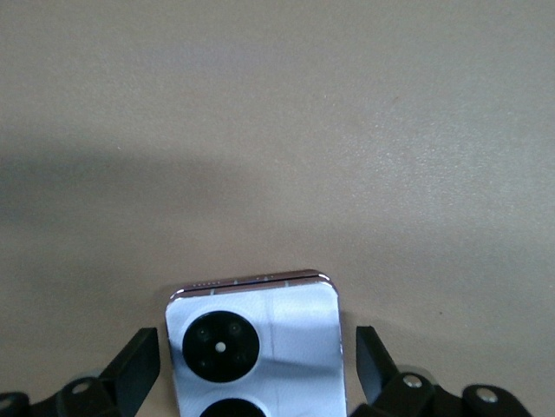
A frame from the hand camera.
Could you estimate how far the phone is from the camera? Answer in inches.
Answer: 5.5 inches
